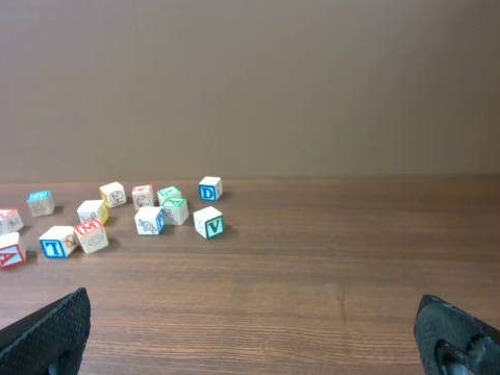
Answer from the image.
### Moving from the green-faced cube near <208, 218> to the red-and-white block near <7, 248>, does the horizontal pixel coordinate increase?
no

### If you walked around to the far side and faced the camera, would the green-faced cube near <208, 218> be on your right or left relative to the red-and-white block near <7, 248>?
left

